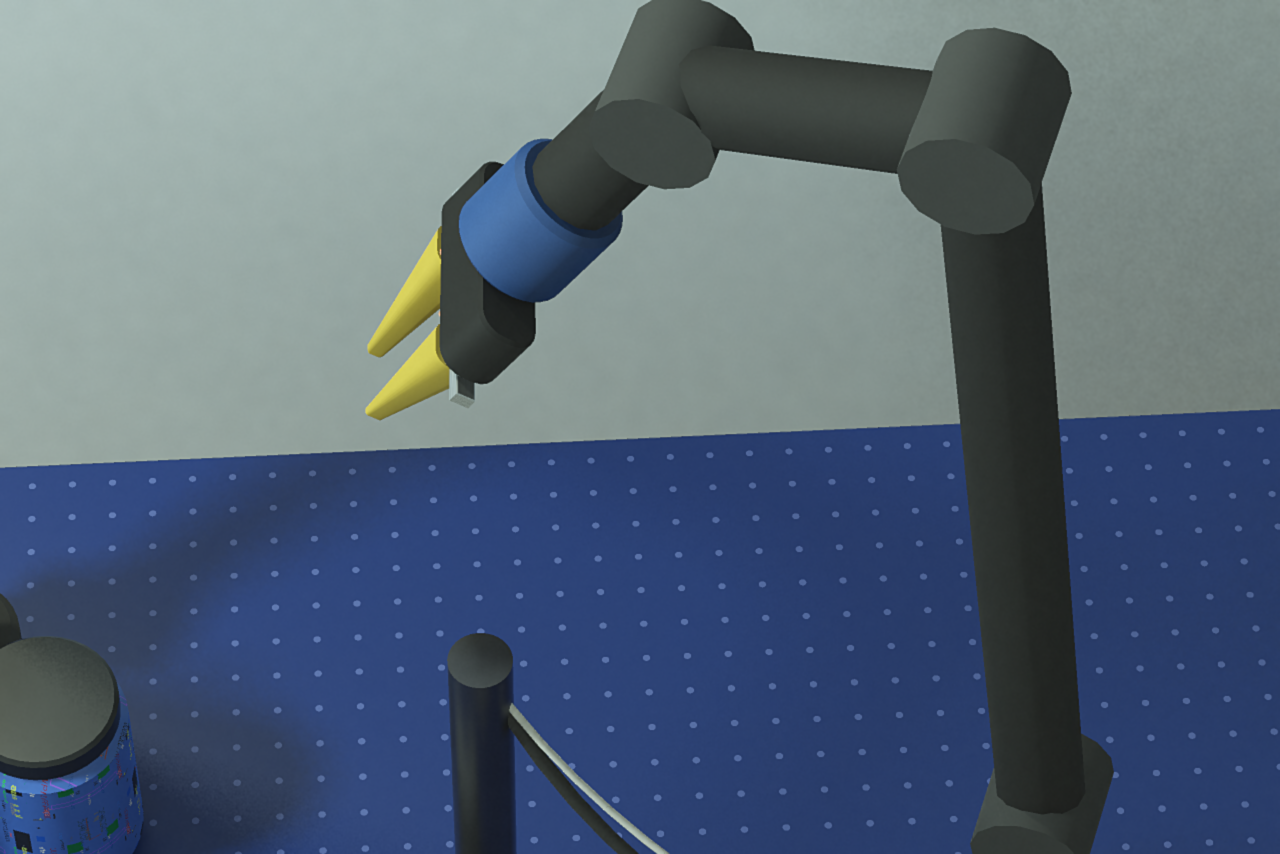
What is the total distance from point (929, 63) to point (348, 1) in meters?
0.34

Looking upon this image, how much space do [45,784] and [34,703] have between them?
0.04m

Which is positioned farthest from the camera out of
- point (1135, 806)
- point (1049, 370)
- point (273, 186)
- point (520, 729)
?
point (273, 186)

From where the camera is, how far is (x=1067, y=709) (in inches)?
76.90

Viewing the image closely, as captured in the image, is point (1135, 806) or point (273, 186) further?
point (273, 186)

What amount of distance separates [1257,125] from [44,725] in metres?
0.91

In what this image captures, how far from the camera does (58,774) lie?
2.12 m

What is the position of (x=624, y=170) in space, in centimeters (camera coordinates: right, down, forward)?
(-0.6, -10.2, 179.8)

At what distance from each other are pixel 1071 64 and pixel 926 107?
96.6 cm

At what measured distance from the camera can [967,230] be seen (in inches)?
66.39

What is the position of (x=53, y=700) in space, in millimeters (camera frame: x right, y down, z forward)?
(-277, 129, 2129)

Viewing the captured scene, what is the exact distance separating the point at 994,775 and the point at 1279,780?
10.46 inches

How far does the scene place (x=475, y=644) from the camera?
1.91 m

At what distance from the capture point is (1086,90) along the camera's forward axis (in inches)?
104.00

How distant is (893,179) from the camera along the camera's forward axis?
2.70m

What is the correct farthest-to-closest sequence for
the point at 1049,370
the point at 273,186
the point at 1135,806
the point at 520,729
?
the point at 273,186
the point at 1135,806
the point at 520,729
the point at 1049,370

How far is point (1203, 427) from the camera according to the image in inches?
93.62

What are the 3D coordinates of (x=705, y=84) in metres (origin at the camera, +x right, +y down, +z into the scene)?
(0.026, -0.134, 1.757)

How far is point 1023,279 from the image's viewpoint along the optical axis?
1723mm

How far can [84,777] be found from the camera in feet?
6.97

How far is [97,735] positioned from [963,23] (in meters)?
0.75

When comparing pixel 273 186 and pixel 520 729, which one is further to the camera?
pixel 273 186
